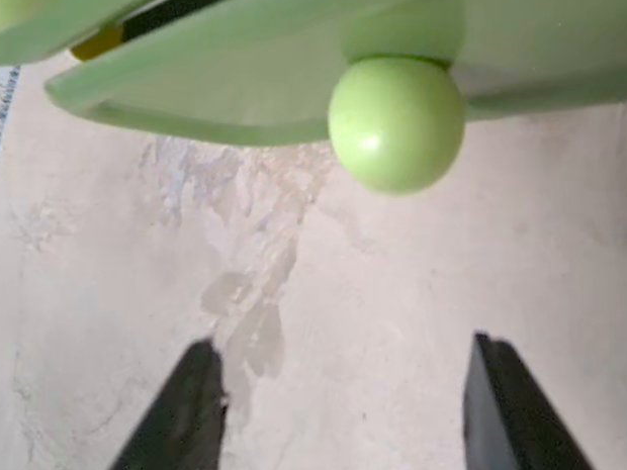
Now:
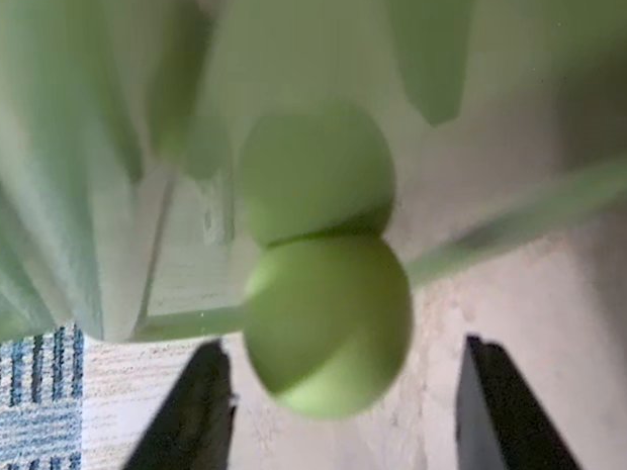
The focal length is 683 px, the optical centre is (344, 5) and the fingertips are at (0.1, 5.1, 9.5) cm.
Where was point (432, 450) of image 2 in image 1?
[306, 250]
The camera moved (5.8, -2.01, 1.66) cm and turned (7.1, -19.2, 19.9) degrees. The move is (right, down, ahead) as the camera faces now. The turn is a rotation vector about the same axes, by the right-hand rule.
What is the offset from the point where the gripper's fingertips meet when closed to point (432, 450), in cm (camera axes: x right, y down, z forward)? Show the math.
Match in image 1: (306, 250)
Lens distortion: small
Without the rotation = (306, 250) rotated by (-7.1, 19.2, -19.9) degrees = (655, 324)
Parallax in x = 655 - 432 = 223 px
Pixels from centre = 655 - 344 = 311 px
Depth = (focal length * move right - pixels from centre * move ahead) / parallax = (683 * 5.8 - 311 * 1.66) / 223 = (3961.4 - 516.26) / 223 = 3445.14 / 223 = 15.4 cm
Right of the camera ~ 2.0 cm
Down from the camera ~ 9.4 cm
From the fingertips = (right, down, depth) - fingertips = (2.0, 9.4, 15.4) - (0.1, 5.1, 9.5) = (1.9, 4.3, 5.9) cm
Between the fingers? no
